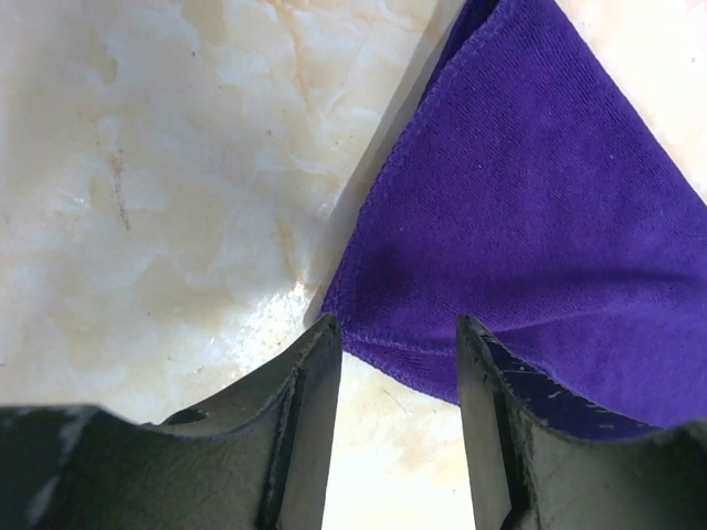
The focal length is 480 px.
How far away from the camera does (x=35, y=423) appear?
35 millimetres

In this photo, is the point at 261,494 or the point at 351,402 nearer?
the point at 261,494

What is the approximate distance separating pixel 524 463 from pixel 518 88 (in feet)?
0.48

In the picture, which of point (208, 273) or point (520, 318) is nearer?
point (208, 273)

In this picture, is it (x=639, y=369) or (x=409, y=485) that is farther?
(x=639, y=369)

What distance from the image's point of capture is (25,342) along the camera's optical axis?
0.455 feet

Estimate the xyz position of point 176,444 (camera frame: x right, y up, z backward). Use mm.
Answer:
(-16, -16, -44)

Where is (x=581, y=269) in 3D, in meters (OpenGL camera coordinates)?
(0.105, -0.002, -0.211)

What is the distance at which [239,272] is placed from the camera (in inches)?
6.16

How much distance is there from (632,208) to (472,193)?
0.09 metres

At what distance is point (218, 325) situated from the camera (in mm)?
160

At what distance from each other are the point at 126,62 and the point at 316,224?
0.226ft

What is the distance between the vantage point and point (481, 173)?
17.8 cm

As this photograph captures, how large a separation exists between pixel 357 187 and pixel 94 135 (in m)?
0.08

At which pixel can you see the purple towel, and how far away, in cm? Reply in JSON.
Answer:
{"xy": [563, 221], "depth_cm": 20.0}

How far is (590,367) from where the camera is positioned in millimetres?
242

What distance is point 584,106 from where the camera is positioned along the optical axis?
0.607 feet

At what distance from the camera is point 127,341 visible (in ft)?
0.49
